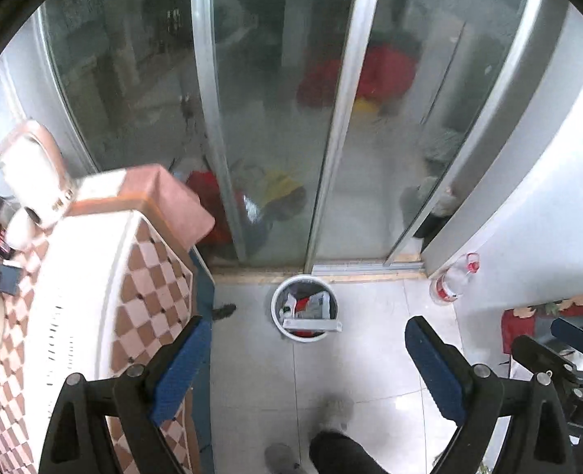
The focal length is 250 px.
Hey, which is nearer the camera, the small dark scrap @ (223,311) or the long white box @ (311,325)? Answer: The long white box, it seems.
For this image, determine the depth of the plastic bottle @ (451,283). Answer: 1.120 metres or so.
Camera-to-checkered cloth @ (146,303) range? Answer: Looks like 0.408 metres.
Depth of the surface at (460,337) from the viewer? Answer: Maybe 1.086 metres.
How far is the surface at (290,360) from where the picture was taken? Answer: Its depth is about 1.011 metres.
